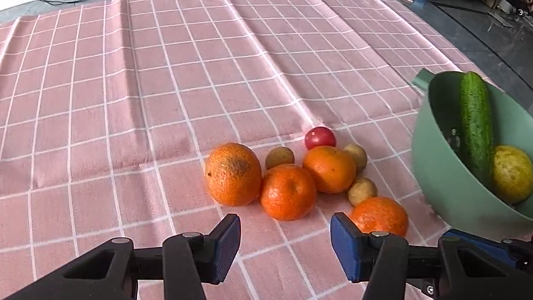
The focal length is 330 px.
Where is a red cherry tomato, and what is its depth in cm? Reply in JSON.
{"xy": [318, 136], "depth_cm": 28.6}
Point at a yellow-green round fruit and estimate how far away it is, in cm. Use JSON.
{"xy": [513, 169], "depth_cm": 27.7}
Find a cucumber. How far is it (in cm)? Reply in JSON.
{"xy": [477, 122], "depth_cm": 29.3}
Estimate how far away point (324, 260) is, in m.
0.233
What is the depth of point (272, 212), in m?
0.232
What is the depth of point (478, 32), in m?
2.061
